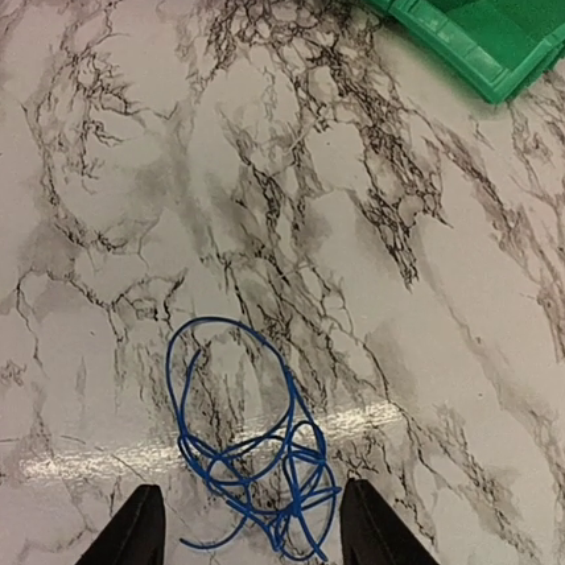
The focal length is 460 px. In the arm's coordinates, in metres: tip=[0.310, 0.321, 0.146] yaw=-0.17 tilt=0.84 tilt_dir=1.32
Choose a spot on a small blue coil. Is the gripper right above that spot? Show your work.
Small blue coil: pixel (312, 489)
Where the gripper would land: (229, 475)
Gap right in the picture ≈ 0.042 m
Gap up in the picture ≈ -0.009 m
Picture right, in the arm's axes = (cos(yaw), sin(yaw)) = (cos(-0.17), sin(-0.17)) = (0.986, -0.169)
Picture up, in the arm's axes = (-sin(yaw), cos(yaw)) = (0.169, 0.986)
Move = gap right × picture right + gap up × picture up = 0.042 × (0.986, -0.169) + (-0.009) × (0.169, 0.986) = (0.040, -0.016) m
Goal = tip + move = (0.310, 0.321) + (0.040, -0.016) = (0.350, 0.305) m
Distance to move = √(0.040² + (-0.016)²) = 0.043 m
Lined up (within 0.02 m)? 0.043 ≥ 0.02, so no
